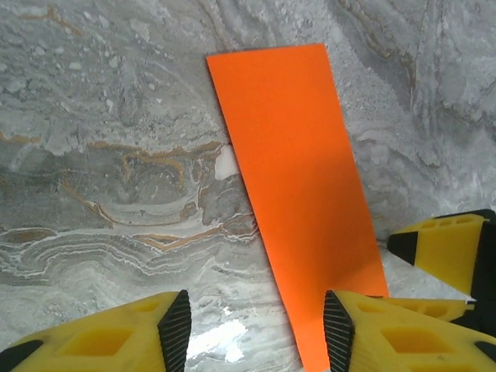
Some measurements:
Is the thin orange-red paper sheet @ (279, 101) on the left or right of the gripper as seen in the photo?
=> right
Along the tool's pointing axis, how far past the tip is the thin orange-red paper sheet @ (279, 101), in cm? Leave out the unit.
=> 12.6
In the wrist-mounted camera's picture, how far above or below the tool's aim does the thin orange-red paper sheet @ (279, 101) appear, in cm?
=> up 3.3
